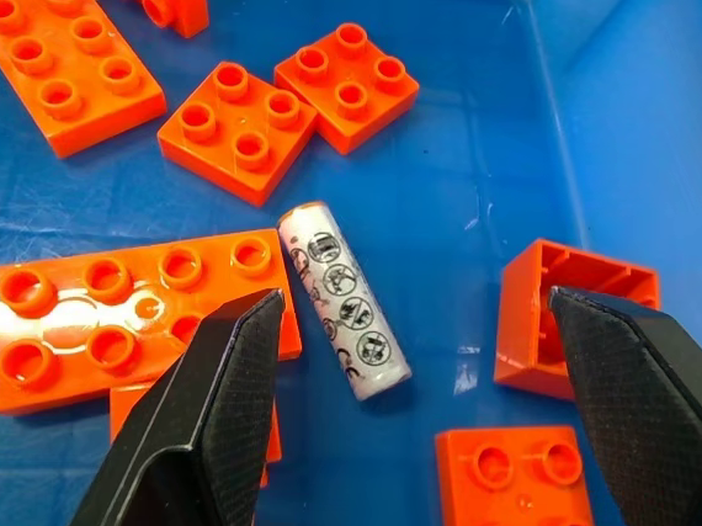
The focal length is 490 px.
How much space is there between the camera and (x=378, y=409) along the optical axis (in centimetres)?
12.2

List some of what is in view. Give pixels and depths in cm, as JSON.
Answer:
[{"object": "silver-grey battery", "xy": [342, 301], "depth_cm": 12.2}]

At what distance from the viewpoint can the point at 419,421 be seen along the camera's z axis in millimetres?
122

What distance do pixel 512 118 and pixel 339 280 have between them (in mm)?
95

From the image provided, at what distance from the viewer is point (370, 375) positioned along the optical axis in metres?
0.116

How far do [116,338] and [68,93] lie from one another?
0.071 meters

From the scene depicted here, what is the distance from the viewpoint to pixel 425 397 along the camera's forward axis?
0.412 feet

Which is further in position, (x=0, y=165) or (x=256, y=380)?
(x=0, y=165)

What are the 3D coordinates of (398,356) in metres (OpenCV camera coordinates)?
(0.012, 0.023, 0.119)

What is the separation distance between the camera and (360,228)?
14.3 centimetres

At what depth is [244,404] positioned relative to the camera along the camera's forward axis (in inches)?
2.94

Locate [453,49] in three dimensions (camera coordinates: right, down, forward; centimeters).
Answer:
(3.8, -7.9, 18.1)

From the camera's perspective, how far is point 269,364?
96 mm

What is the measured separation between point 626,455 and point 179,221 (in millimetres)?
114

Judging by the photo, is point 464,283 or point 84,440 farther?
point 464,283

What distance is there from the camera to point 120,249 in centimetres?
12.5

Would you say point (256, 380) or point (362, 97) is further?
point (362, 97)
